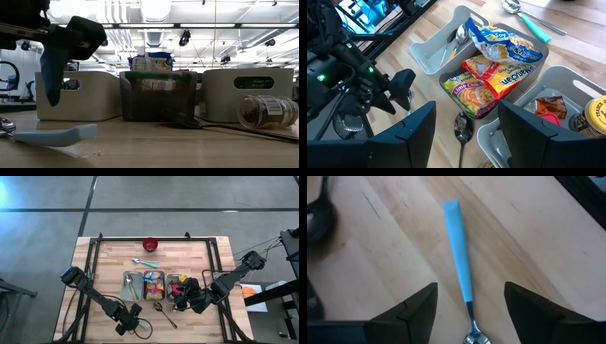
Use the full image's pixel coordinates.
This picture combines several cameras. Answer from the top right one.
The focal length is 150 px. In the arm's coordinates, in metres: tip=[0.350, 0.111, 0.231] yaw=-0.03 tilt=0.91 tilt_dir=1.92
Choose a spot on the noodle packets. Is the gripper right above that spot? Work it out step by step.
Noodle packets: at (494, 74)
Going straight down, the gripper lands at: (510, 140)
Gap right in the image ≈ -0.004 m
Gap up in the image ≈ 0.108 m
Image right, in the arm's axes = (cos(yaw), sin(yaw)) = (cos(-0.03), sin(-0.03)) = (1.000, -0.030)
Image up, in the arm's axes = (-sin(yaw), cos(yaw)) = (0.030, 1.000)
Move = gap right × image right + gap up × image up = -0.004 × (1.000, -0.030) + 0.108 × (0.030, 1.000) = (-0.001, 0.108) m
Target = tip + move = (0.350, 0.111) + (-0.001, 0.108) = (0.349, 0.219) m
Length of the move = √((-0.001)² + 0.108²) = 0.108 m
Lined up (within 0.02 m)? 0.108 ≥ 0.02, so no
